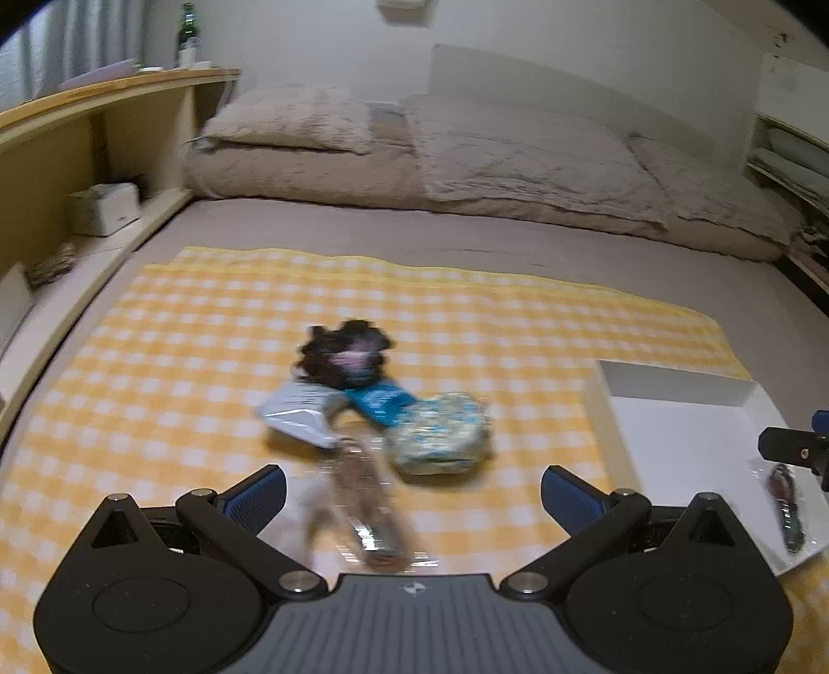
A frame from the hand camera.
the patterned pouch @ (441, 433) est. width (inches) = 3
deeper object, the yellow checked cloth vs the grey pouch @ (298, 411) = yellow checked cloth
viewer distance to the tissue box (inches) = 18
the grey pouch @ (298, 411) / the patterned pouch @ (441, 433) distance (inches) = 5
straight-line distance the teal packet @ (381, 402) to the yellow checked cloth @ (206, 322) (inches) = 10
